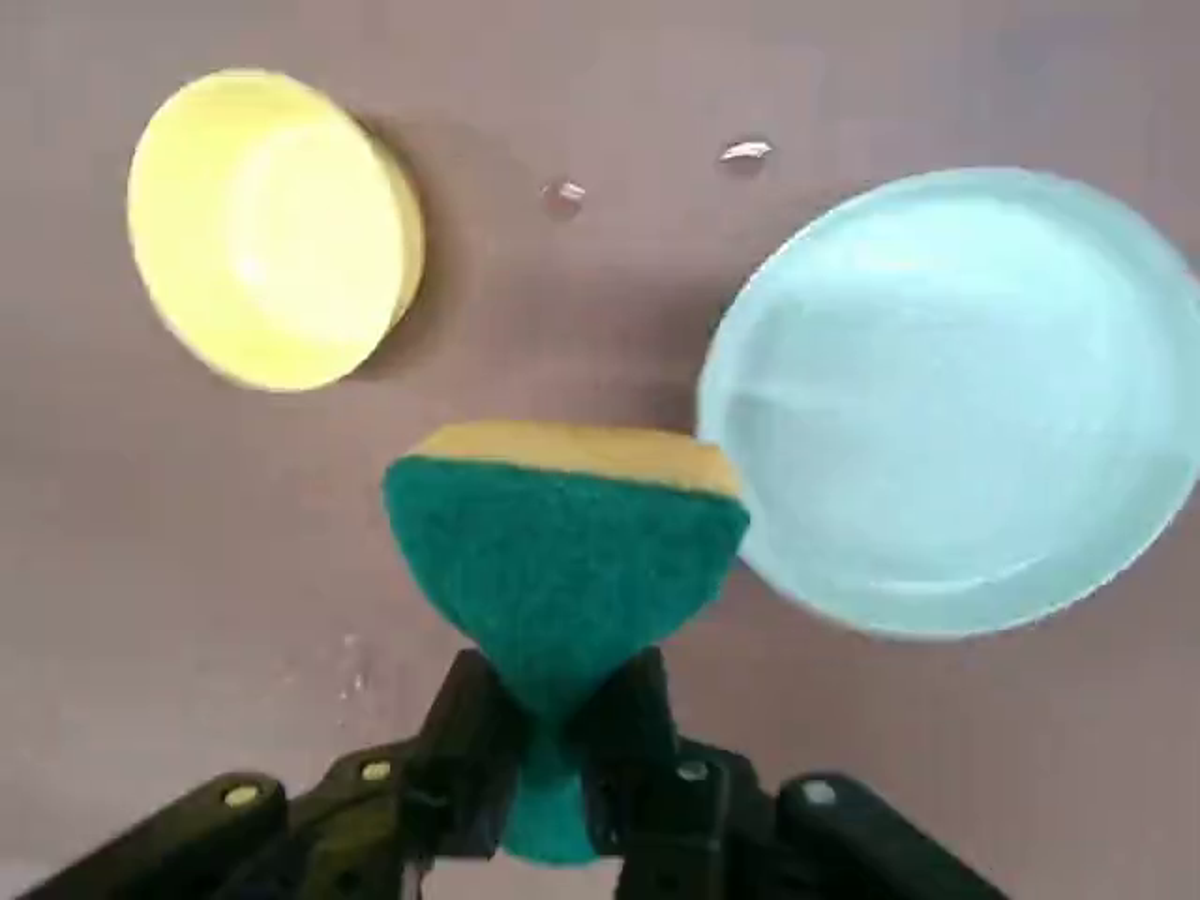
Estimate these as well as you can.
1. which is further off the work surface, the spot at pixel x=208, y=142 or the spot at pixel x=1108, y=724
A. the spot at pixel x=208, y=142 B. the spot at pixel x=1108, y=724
A.
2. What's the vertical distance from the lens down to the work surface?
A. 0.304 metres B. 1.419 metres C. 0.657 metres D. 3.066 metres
A.
